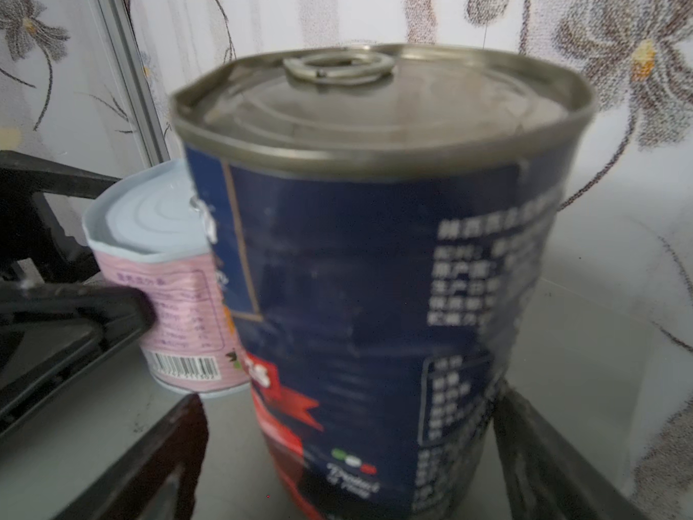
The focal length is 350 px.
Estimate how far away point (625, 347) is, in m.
0.14
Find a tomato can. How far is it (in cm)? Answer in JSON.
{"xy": [375, 266], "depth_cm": 4.7}
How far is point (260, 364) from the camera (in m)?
0.07
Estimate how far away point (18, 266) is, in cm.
16.9
